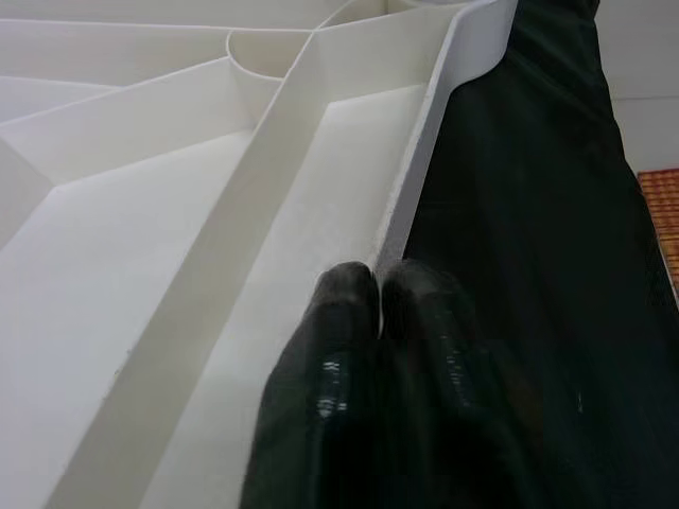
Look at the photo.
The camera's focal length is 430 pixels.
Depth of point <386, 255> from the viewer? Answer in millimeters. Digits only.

116

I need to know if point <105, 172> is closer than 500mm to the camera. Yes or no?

Yes

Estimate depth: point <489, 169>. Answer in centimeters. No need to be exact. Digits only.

16

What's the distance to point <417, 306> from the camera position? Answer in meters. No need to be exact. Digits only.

0.07

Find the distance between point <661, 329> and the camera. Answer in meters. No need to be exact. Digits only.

0.11

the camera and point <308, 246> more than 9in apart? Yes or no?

No

